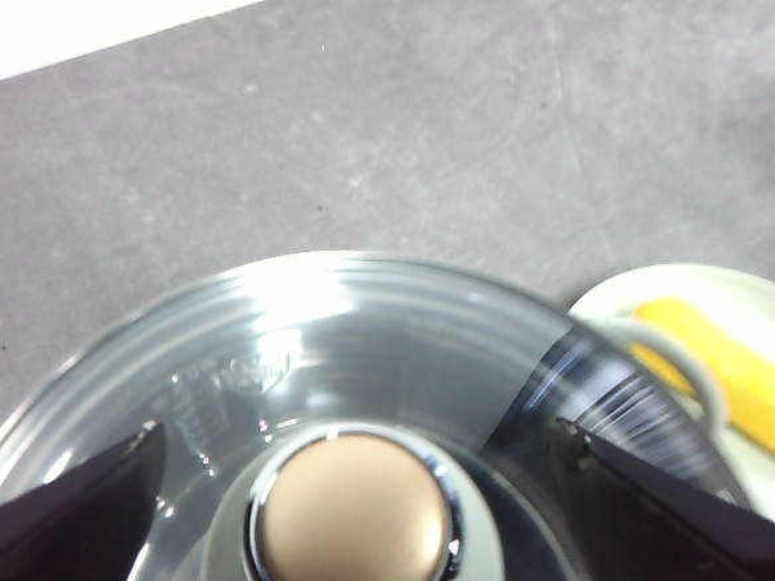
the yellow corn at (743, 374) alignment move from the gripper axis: right by 205 millimeters, down by 70 millimeters
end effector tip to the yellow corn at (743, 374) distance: 281 millimeters
